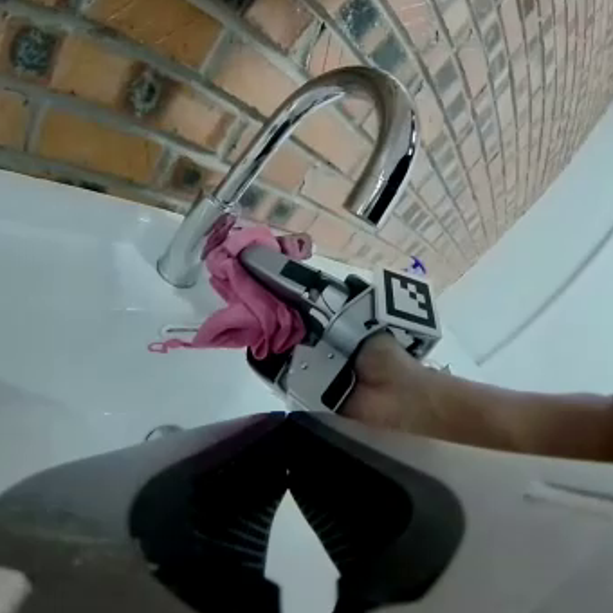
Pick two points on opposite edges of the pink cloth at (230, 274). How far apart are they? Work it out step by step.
Physical size ≈ 11.2 cm
Endpoints: (227, 347), (233, 231)
Size in the image = √((233 − 227)² + (347 − 231)²) = 116 px
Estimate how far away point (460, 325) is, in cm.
114.4
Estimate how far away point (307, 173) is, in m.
0.356
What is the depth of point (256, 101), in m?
0.253
